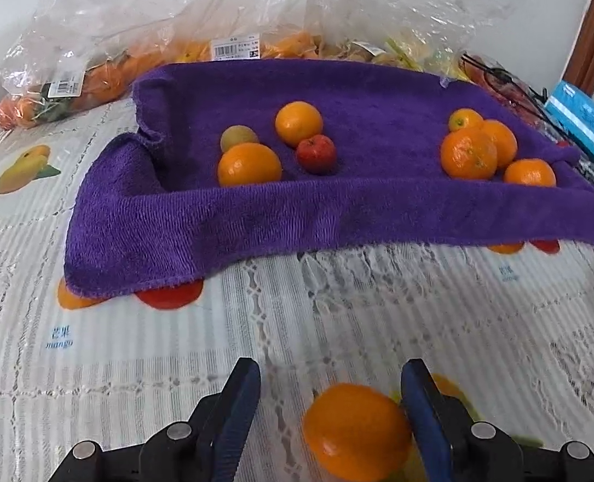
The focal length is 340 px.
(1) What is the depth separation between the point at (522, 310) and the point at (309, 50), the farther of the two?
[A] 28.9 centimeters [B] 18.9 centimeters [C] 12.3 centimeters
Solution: [B]
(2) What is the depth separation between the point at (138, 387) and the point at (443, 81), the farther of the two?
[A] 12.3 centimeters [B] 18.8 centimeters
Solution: [B]
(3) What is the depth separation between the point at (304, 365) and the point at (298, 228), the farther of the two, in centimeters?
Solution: 2.5 centimeters.
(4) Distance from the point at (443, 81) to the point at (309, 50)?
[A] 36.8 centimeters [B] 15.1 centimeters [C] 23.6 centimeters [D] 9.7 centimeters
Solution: [B]
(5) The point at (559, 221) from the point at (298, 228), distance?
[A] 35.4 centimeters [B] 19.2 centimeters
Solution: [B]
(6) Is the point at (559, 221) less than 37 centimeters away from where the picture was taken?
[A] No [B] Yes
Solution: [B]
